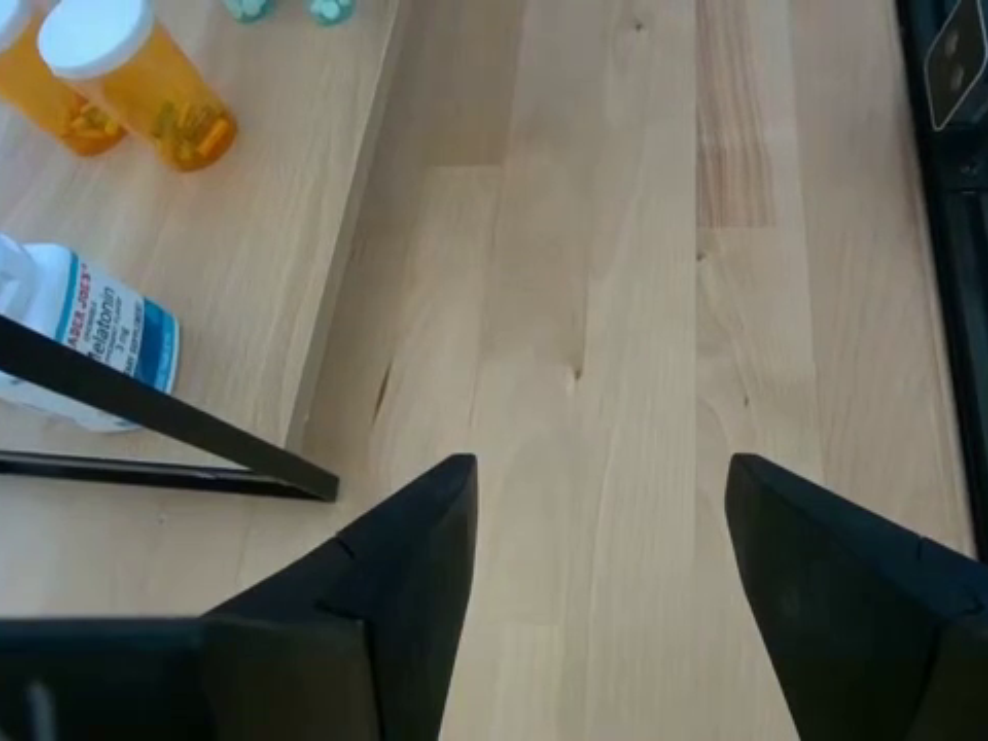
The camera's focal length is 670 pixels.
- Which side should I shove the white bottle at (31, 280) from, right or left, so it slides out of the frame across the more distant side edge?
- Left
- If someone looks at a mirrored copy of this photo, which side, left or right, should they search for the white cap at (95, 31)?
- Right
